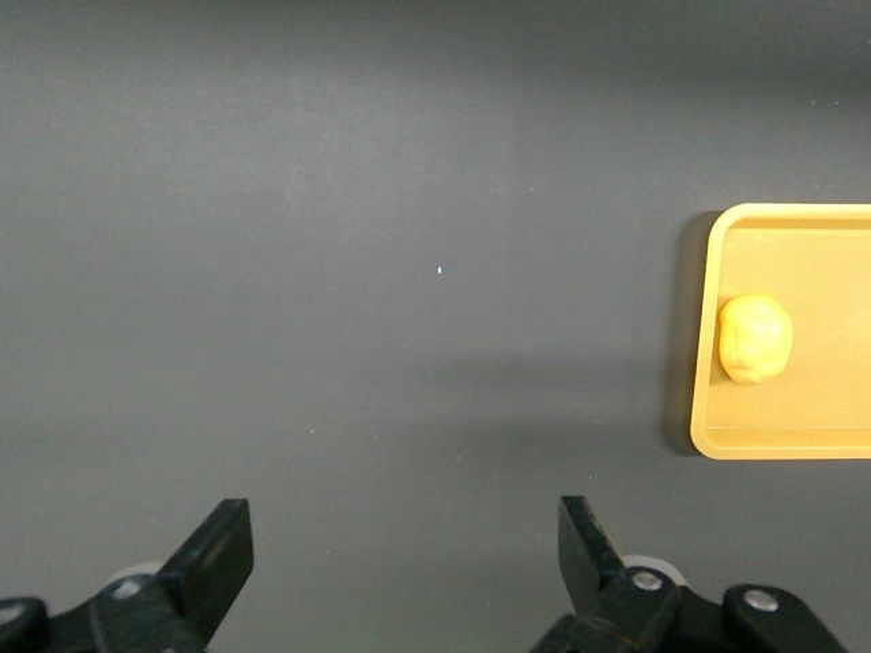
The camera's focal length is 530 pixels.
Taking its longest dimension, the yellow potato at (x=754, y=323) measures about 88 millimetres.
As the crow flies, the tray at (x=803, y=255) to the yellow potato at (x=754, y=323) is 110 millimetres.
